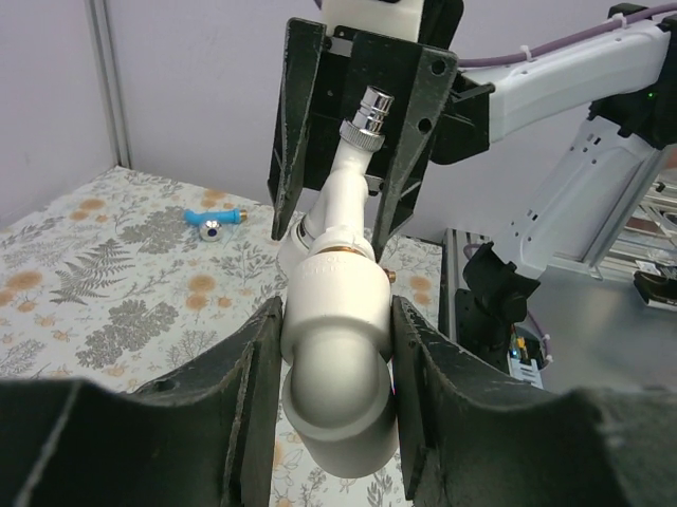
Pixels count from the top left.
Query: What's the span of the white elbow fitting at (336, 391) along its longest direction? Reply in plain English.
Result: Looks like 7.2 centimetres.
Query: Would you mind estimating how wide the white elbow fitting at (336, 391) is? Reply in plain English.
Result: 2.9 centimetres, roughly.
